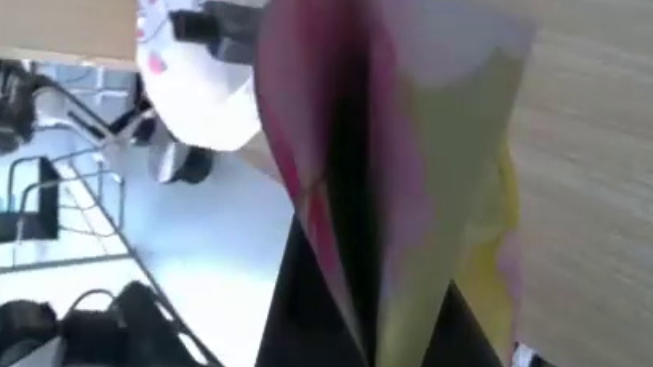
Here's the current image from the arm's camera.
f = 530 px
Prompt: What distance separates pixel (125, 255) from the camera?
Response: About 316 cm.

Prompt: what is distance of pixel (628, 157) to the camera
Response: About 32 cm.

Prompt: nearer the camera? pixel (260, 229) or pixel (12, 207)
Response: Pixel (260, 229).

Prompt: Looking at this photo, what's the depth of pixel (125, 239)?
Response: About 330 cm.

Prompt: How far is pixel (77, 180) from where the picture was taken?
Response: About 370 cm.

Prompt: How far off is pixel (63, 145) from whoever took this picture?
Response: About 378 cm.

